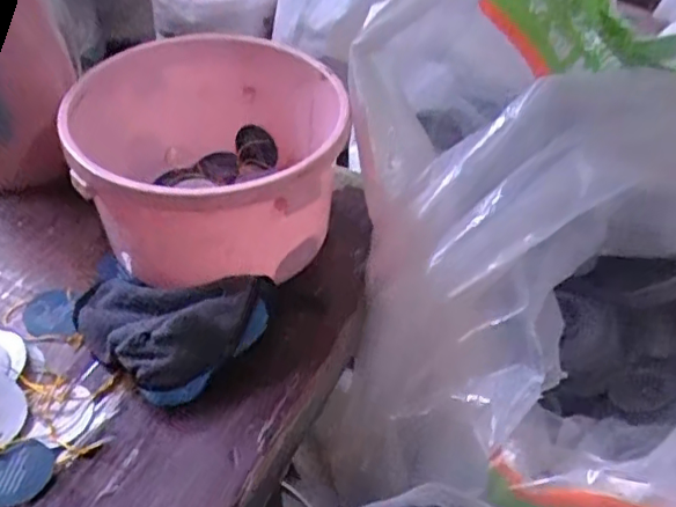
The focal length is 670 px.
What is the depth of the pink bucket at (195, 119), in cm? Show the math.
Edge pixels: (57, 132), (351, 132)
True size ≈ 25.5 cm
Size in pixels = 351 − 57 = 294 px
Distance from the camera = focal length × true size / size in pixels = 670 × 25.5 / 294 = 58.1 cm
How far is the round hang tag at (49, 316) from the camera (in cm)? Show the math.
Edge pixels: (22, 313), (73, 313)
True size ≈ 4.2 cm
Size in pixels = 73 − 22 = 51 px
Distance from the camera = focal length × true size / size in pixels = 670 × 4.2 / 51 = 55.2 cm
